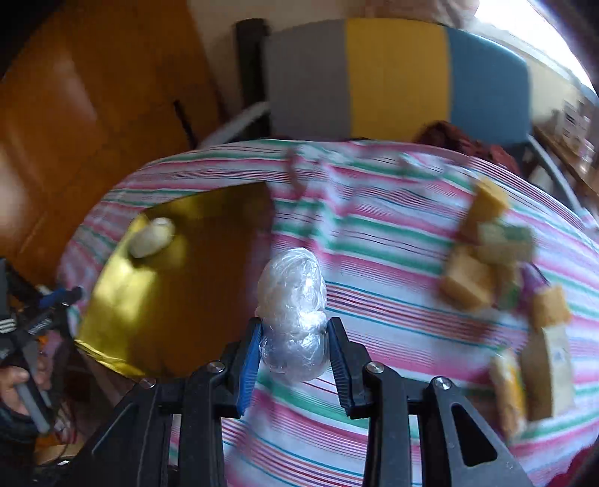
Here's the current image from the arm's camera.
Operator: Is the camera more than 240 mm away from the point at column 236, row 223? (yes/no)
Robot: Yes
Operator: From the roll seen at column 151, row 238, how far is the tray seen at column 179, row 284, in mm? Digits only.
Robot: 104
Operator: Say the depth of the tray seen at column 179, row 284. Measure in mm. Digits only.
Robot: 296
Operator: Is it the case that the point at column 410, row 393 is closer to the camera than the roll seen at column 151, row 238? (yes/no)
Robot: Yes
